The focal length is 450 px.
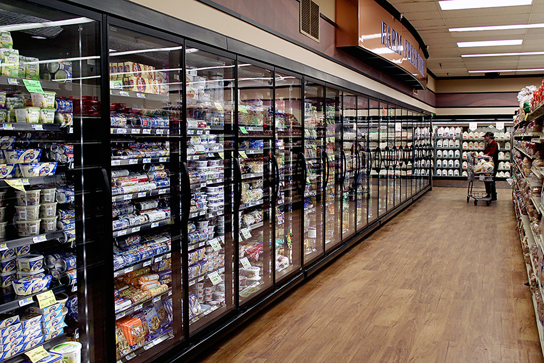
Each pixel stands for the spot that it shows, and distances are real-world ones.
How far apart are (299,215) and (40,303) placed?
123 inches

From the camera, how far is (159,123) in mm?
2891

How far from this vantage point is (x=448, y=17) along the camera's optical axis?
7945 millimetres

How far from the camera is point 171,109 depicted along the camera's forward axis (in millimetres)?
2980

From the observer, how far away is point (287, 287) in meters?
4.43

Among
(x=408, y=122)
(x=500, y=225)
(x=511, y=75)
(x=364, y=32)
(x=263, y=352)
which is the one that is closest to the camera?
(x=263, y=352)

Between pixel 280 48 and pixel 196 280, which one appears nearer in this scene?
pixel 196 280

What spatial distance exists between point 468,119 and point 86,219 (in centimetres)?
1550

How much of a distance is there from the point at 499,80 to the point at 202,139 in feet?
49.2

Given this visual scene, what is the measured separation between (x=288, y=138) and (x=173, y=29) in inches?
89.1

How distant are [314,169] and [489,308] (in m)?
2.44

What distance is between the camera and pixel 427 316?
395cm

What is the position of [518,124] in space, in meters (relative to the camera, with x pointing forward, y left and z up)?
(8.61, -4.72, 1.09)

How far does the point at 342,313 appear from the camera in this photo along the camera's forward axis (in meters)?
3.99

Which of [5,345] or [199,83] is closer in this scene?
[5,345]

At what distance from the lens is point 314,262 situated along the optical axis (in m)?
5.18

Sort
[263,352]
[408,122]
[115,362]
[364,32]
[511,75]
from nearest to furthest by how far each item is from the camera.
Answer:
[115,362] → [263,352] → [364,32] → [408,122] → [511,75]

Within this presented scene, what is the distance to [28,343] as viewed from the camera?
215 cm

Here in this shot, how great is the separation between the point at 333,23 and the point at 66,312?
4962 millimetres

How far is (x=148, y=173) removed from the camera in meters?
2.97

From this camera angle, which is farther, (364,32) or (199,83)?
(364,32)

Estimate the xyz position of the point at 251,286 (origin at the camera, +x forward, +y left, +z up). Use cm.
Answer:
(405, 19, -95)

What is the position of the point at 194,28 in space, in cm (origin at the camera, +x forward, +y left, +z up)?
(300, 51, 102)
